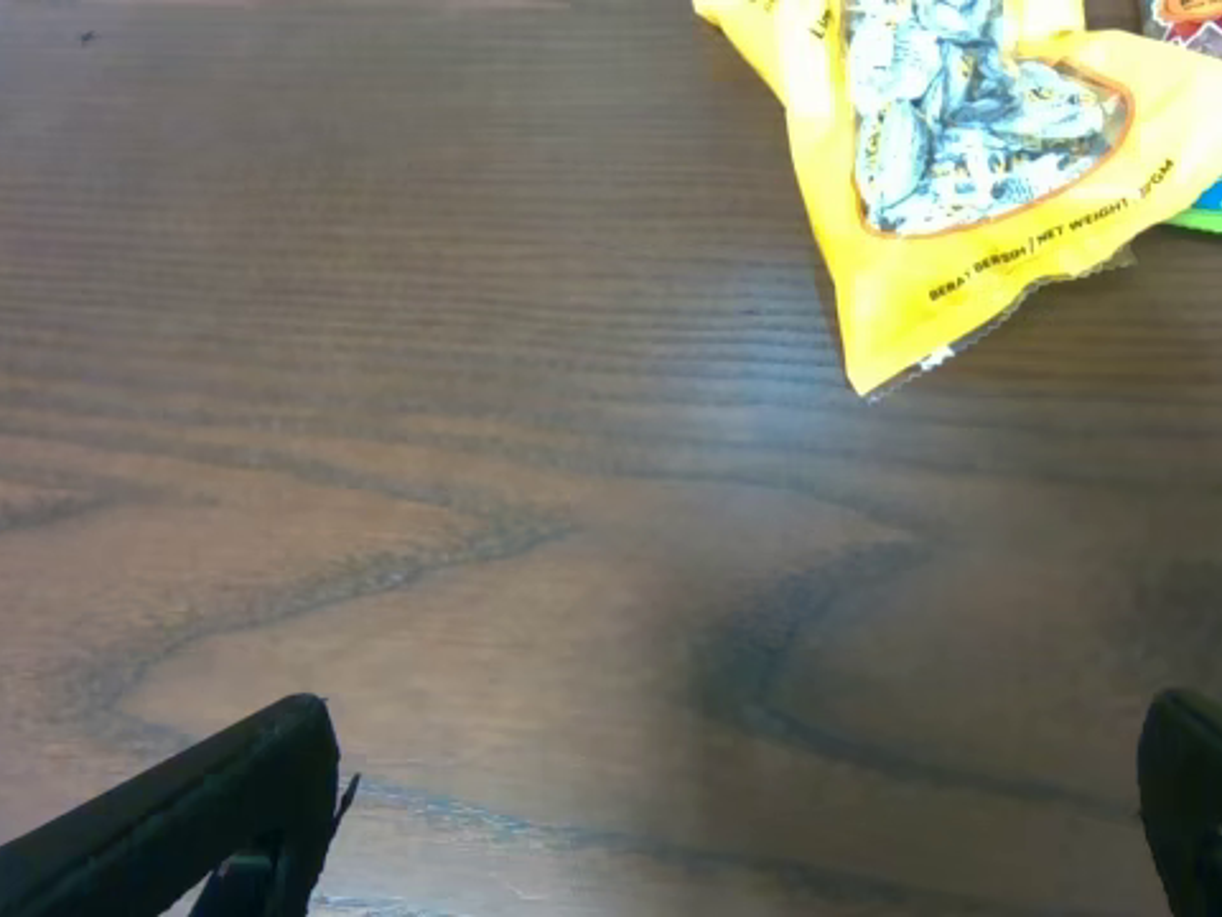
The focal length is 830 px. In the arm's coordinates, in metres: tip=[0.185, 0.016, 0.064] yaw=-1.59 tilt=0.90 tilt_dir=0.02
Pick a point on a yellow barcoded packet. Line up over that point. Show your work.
Yellow barcoded packet: at (1006, 136)
Where the gripper would land: (743, 808)
Gap right in the image ~ 0.061 m
Gap up in the image ~ 0.137 m
Image right, in the arm's axes = (cos(yaw), sin(yaw)) = (cos(-1.59), sin(-1.59)) = (-0.019, -1.000)
Image up, in the arm's axes = (-sin(yaw), cos(yaw)) = (1.000, -0.019)
Move = gap right * image right + gap up * image up = 0.061 * (-0.019, -1.000) + 0.137 * (1.000, -0.019) = (0.136, -0.064) m
Goal = tip + move = (0.185, 0.016) + (0.136, -0.064) = (0.321, -0.048) m
Distance to move = sqrt(0.136**2 + (-0.064)**2) = 0.150 m
Lined up before the move (within 0.02 m)? 0.150 >= 0.02, so no
